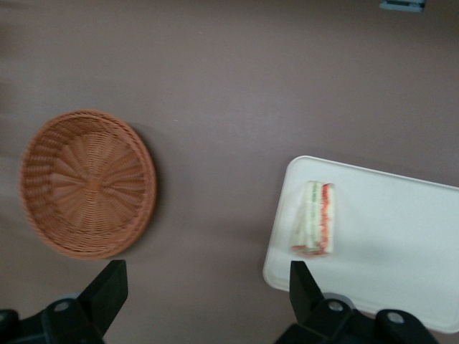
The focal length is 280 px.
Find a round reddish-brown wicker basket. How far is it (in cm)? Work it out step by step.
Pixel: (88, 180)
Opposite edges: (88, 110), (88, 258)
Apparent size = 258 - 110 = 148 px
True size ~ 28.8 cm
Distance from the camera = focal length * true size / apparent size = 280 * 28.8 / 148 = 54.5 cm
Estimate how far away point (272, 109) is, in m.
0.543
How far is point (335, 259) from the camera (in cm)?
53.3
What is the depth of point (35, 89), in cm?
60.5
